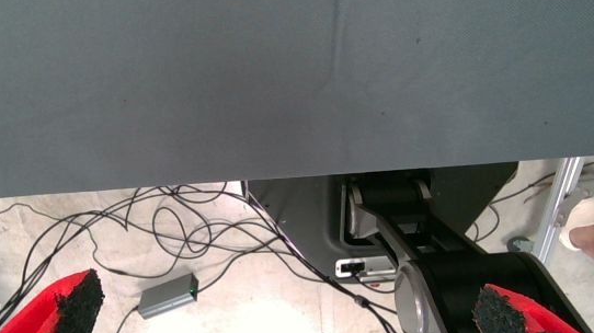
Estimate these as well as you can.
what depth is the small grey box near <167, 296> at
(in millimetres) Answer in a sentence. In this image, the depth of the small grey box near <167, 296> is roughly 1441 mm.
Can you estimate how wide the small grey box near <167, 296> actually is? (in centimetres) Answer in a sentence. Side to side, the width of the small grey box near <167, 296> is about 9.5 cm.
